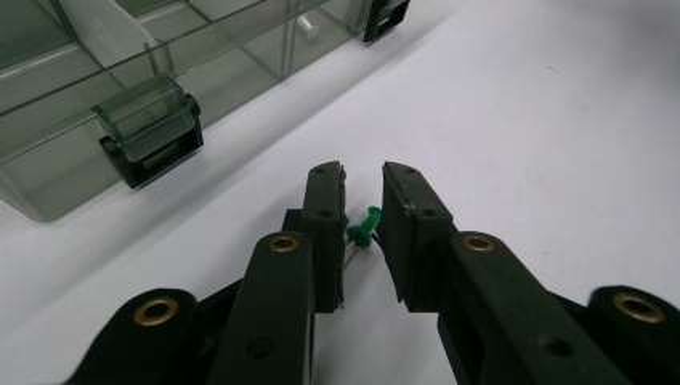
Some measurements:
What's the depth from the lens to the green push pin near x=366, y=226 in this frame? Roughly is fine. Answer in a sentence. It's 0.11 meters away.
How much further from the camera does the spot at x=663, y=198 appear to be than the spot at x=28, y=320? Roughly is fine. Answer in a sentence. I'd say 0.07 meters.
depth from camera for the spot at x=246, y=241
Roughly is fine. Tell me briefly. 0.11 meters or so.
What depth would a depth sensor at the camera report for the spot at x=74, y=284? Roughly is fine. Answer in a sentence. It's roughly 0.09 meters from the lens.
